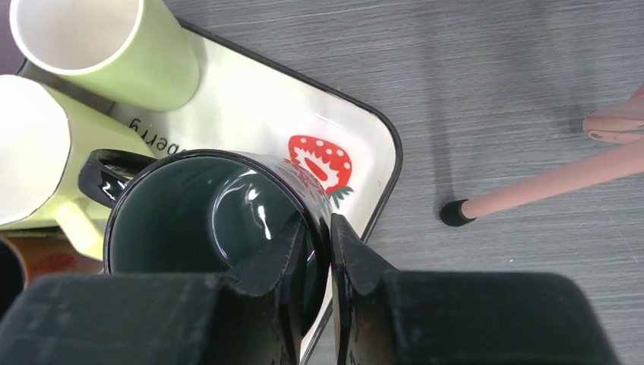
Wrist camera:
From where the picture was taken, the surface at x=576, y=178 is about 15.8 centimetres away.
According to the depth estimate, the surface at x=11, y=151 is 17.3 centimetres from the camera.
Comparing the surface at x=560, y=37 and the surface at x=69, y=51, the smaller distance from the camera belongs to the surface at x=69, y=51.
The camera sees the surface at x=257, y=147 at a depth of 27.9 centimetres.
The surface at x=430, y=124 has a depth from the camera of 27.7 centimetres.
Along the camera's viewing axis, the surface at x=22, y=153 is 17.3 centimetres out.
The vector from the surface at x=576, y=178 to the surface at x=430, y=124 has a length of 13.2 centimetres.
